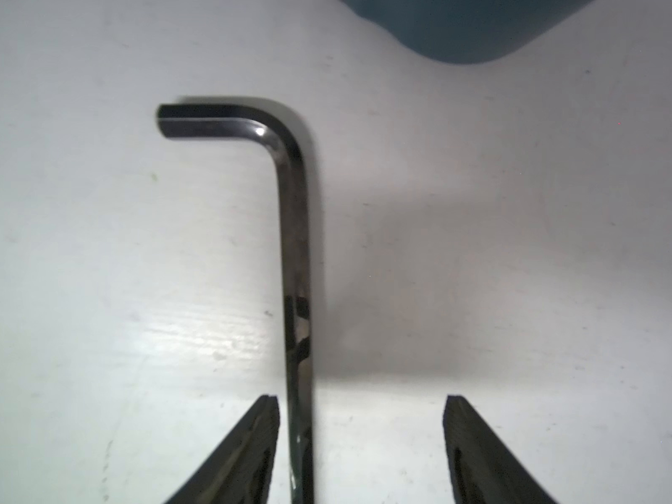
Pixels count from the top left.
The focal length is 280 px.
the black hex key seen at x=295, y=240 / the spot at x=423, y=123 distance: 6.4 cm
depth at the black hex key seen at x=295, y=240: 10.8 cm
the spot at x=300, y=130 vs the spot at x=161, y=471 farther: the spot at x=161, y=471
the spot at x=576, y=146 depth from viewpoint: 10.9 cm
